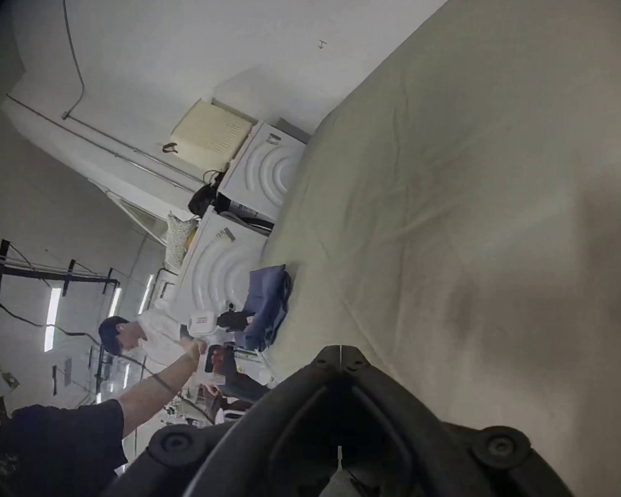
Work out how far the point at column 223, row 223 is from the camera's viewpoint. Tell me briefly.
It's 1.14 metres away.
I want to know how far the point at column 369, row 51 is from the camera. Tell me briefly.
Around 0.79 metres.
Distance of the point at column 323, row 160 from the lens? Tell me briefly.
Around 0.72 metres.
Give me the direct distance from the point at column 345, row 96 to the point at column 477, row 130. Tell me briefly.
roughly 1.15 metres
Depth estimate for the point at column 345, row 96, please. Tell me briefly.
I'd say 1.09 metres.
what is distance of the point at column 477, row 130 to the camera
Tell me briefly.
Roughly 0.17 metres from the viewpoint.
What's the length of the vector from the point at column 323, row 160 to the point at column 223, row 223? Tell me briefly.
Close to 0.65 metres.
